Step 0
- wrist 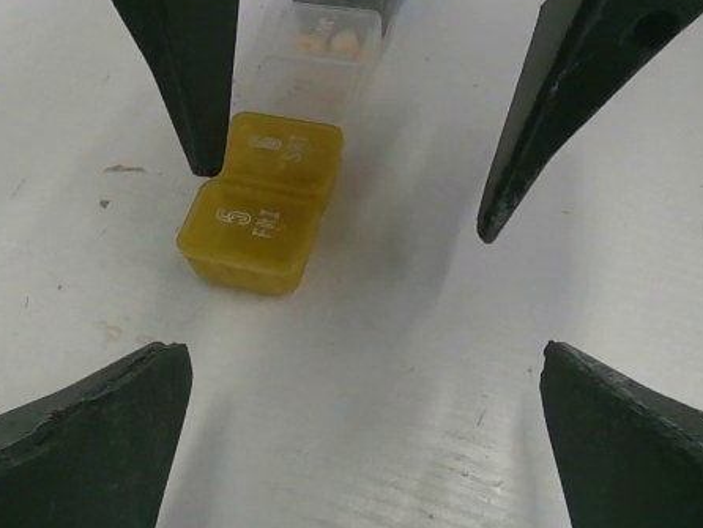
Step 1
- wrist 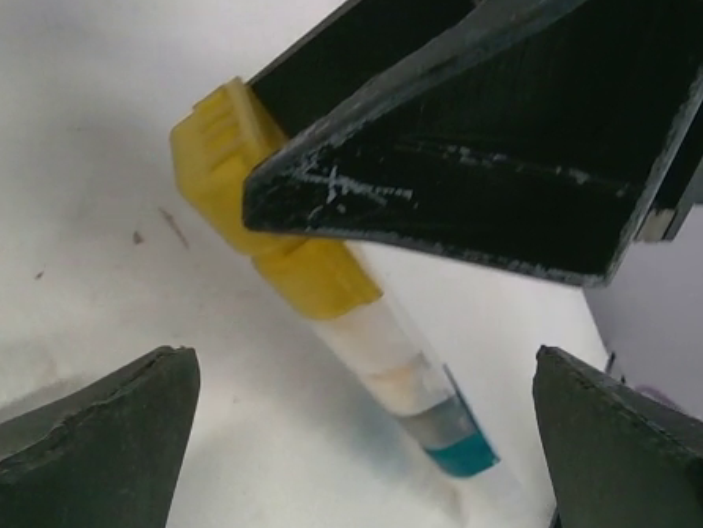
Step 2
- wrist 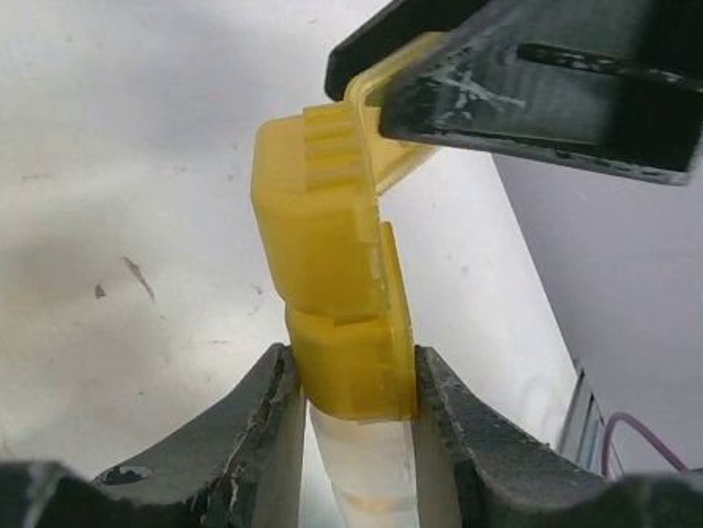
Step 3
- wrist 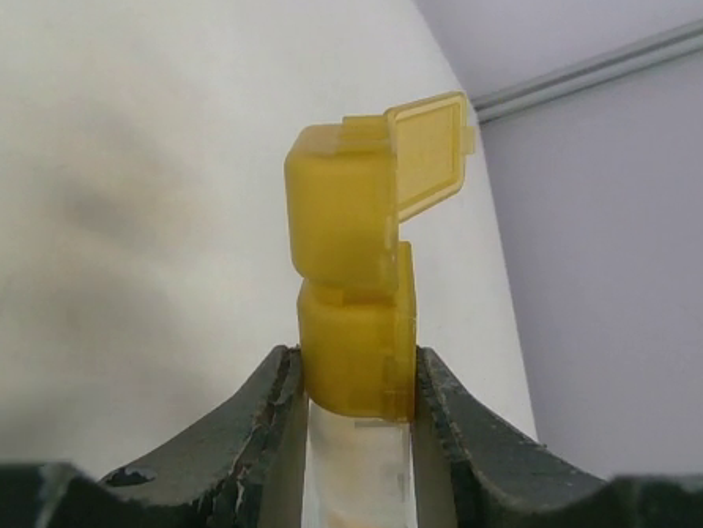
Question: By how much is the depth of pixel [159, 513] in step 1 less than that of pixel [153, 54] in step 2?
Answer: 0.112 m.

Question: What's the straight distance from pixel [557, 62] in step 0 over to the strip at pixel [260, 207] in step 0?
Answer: 0.103 m.

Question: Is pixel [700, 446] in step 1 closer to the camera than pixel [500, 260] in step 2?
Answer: Yep.

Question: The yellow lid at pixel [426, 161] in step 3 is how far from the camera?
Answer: 0.128 m.

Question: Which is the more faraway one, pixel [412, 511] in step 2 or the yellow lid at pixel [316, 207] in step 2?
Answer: Pixel [412, 511] in step 2.

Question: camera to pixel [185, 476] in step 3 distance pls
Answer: 0.070 m.

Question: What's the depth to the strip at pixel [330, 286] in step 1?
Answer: 0.152 m.

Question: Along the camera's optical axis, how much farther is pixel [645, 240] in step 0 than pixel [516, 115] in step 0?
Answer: 0.052 m.

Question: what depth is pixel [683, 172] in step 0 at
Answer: 0.218 m.

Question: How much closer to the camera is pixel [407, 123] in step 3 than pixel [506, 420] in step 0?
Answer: 0.060 m.

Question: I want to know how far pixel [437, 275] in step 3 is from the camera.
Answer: 0.451 m.

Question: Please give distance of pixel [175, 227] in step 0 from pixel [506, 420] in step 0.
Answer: 0.131 m.

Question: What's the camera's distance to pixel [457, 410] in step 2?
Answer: 0.098 m.

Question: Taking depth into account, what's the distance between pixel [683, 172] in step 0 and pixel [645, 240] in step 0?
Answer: 0.034 m.

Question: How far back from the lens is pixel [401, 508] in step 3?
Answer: 0.141 m.

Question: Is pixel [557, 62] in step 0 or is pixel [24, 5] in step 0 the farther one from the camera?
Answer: Pixel [24, 5] in step 0.

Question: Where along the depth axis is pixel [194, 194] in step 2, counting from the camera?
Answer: 0.229 m.

